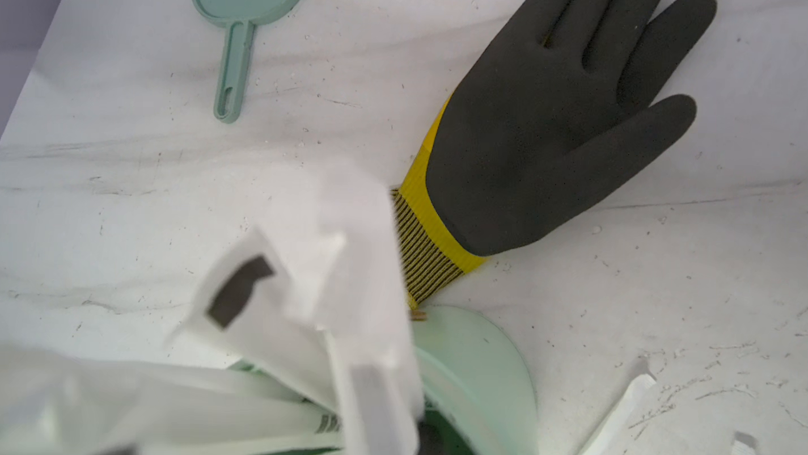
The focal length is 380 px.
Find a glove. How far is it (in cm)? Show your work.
Position in the image: (553, 125)
Edges: (475, 64), (622, 183)
Span in the image = √((622 - 475)² + (183 - 64)²) = 189 px
Physical span ≈ 10.6 cm
Distance from the camera = focal length × physical span / span in the image = 380 × 10.6 / 189 = 21.3 cm
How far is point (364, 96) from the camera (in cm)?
27.8
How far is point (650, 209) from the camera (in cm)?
21.3
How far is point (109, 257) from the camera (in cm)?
34.0
